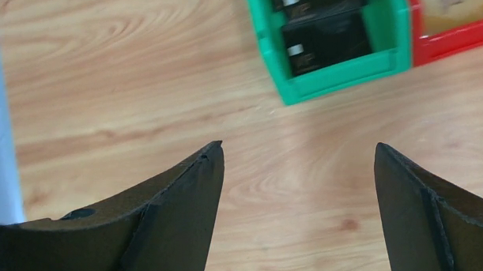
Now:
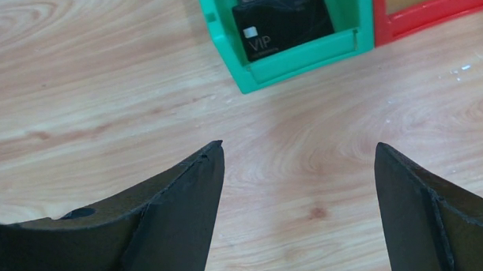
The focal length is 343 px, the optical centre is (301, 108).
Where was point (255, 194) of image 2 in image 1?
[291, 201]
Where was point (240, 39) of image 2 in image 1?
[286, 56]
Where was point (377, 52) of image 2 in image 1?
[414, 72]
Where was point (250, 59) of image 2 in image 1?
[294, 74]
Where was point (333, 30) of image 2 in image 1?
[373, 50]
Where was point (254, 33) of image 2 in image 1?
[298, 51]
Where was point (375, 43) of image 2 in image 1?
[412, 64]
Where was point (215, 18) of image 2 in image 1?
[265, 35]
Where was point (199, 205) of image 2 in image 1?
on the gripper
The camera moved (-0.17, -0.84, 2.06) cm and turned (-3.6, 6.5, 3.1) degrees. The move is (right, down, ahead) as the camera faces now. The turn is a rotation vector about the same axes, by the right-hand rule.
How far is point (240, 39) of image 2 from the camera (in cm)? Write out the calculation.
Same point in image 1: (286, 56)
Lens distortion: small
With the camera's turn undone = (286, 56) rotated by (3.6, -6.5, -3.1) degrees = (243, 35)
Shift in y = 35 - 39 = -4 px, too small to triangulate
Depth: about 31.7 cm
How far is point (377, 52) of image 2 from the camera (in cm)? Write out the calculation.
Same point in image 1: (414, 72)
Lens distortion: small
With the camera's turn undone = (414, 72) rotated by (3.6, -6.5, -3.1) degrees = (370, 47)
Shift in x = 370 - 377 = -7 px, too small to triangulate
Depth: about 32.3 cm
